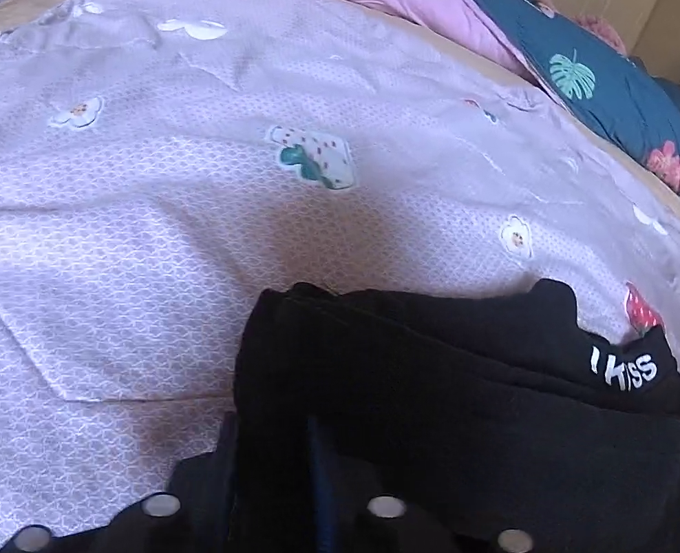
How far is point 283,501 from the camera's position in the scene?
3.93 inches

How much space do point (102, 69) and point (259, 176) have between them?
0.172 metres

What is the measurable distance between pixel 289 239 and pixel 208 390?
79 mm

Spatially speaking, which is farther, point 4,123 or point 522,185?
point 522,185

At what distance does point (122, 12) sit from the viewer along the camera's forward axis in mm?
330

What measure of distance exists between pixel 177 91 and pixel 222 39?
12.5 cm

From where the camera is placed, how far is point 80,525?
0.088m

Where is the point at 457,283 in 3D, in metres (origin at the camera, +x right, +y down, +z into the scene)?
(0.062, 0.003, 0.219)

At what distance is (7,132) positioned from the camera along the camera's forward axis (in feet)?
0.571

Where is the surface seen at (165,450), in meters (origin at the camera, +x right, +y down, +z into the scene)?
(-0.052, 0.053, 0.114)

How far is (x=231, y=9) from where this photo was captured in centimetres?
37.1

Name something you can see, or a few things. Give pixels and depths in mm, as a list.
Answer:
- lilac strawberry-print bedsheet (66,272): 136 mm
- small black garment (479,437): 141 mm

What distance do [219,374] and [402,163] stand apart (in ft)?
0.641

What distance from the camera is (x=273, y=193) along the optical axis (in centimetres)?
19.8

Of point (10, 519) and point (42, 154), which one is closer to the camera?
point (10, 519)

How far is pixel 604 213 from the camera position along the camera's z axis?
1.317ft

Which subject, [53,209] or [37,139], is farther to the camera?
[37,139]

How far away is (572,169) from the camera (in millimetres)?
444
